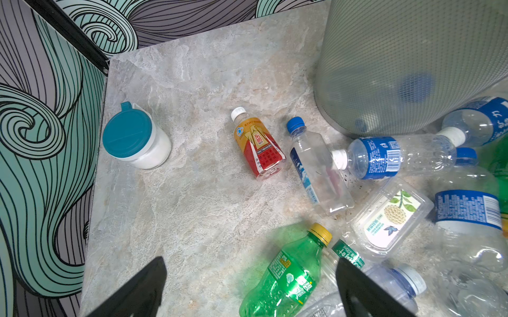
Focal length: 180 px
[request] Would you say my fingertips are to the left of the green bottle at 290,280? Answer in JSON.
[reply] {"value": true}
[request] I need the gripper to get closer to the green bottle. In the image, should it go down or up? Answer in JSON.
[reply] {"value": "down"}
[request] Horizontally, is the yellow cap at 318,230 on the left of the gripper? Answer in JSON.
[reply] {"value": false}
[request] Compared to the yellow cap at 318,230, is the green bottle down or up on screen? Answer in JSON.
[reply] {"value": "down"}
